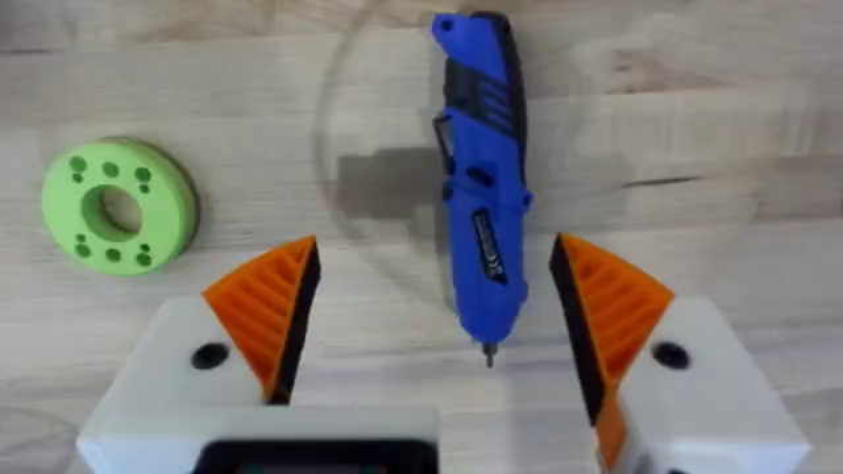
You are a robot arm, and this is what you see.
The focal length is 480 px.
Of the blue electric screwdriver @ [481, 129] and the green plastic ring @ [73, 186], the blue electric screwdriver is taller.
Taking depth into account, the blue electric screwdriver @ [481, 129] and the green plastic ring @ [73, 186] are 252 mm apart.
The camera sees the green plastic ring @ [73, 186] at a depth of 297 mm.
